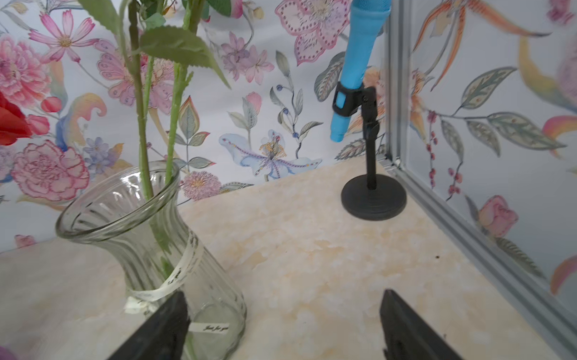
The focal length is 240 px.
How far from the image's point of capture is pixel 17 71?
0.40 m

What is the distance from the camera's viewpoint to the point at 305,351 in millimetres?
279

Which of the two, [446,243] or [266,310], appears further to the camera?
[446,243]

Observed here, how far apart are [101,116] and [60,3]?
0.572 ft

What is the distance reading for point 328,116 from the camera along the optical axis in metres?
0.53

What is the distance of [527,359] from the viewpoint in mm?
237

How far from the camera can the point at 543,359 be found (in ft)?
0.77

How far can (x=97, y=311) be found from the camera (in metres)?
0.39

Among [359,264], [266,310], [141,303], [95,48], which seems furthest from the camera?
[95,48]

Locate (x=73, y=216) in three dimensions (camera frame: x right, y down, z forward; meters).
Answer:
(-0.184, 0.029, 0.201)

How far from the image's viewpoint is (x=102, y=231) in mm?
177

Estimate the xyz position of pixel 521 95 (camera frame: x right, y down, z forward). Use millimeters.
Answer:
(275, -94, 286)

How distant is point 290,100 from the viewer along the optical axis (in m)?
0.50

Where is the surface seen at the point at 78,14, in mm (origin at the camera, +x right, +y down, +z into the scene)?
(-351, -257, 381)

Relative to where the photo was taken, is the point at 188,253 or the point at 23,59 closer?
the point at 188,253

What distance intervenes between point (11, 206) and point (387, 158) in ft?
2.81

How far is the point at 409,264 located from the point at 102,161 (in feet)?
1.97

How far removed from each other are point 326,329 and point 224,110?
15.82 inches

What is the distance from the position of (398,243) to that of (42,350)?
1.799 ft

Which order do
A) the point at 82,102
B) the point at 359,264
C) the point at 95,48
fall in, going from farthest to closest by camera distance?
the point at 82,102
the point at 95,48
the point at 359,264

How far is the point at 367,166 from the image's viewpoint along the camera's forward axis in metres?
0.42

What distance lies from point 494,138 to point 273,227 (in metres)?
0.36

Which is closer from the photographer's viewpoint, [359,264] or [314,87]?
[359,264]
